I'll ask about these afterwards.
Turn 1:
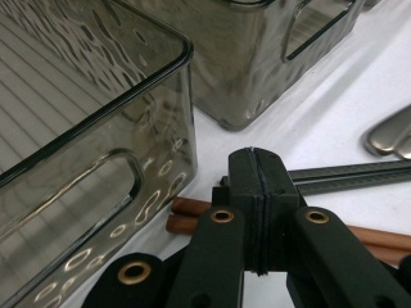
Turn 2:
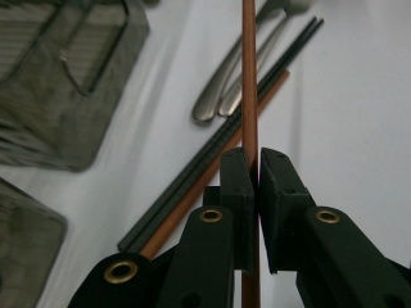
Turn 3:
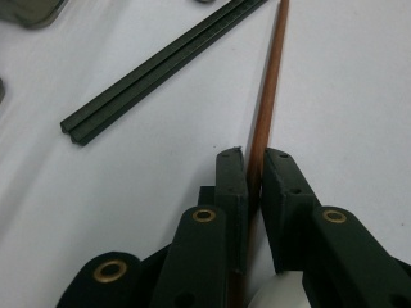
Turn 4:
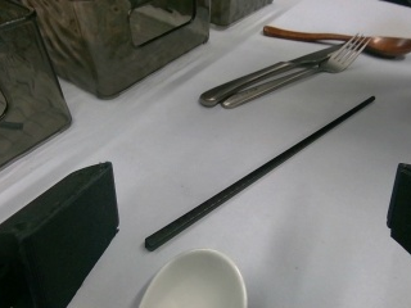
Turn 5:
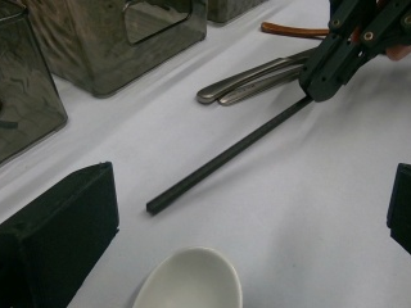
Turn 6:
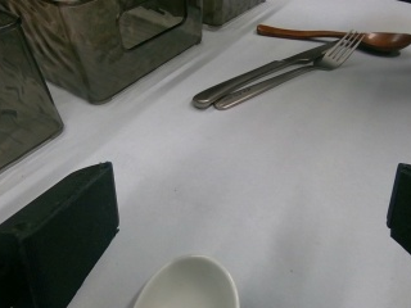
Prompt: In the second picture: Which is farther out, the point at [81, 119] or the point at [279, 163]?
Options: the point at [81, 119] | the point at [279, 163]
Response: the point at [81, 119]

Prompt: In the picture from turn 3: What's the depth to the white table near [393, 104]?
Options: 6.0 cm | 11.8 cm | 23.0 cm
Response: 11.8 cm

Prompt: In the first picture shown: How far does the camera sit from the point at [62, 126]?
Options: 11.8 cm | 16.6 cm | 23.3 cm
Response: 16.6 cm

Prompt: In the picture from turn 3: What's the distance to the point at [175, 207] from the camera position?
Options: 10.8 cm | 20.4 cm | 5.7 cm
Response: 10.8 cm

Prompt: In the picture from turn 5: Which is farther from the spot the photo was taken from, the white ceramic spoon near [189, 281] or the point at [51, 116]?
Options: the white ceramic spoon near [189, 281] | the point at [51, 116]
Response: the point at [51, 116]

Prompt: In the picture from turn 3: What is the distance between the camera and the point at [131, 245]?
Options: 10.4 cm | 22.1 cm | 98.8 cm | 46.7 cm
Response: 10.4 cm

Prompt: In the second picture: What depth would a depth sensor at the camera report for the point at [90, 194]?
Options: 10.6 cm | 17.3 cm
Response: 17.3 cm

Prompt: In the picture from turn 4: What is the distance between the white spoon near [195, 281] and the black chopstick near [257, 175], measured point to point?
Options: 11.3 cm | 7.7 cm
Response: 7.7 cm

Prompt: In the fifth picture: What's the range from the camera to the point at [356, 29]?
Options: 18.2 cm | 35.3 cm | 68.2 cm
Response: 18.2 cm

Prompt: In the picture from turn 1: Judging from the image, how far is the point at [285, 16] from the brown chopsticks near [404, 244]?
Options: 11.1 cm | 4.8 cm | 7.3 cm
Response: 11.1 cm

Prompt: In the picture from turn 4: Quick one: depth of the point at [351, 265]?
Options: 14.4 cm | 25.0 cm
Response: 14.4 cm

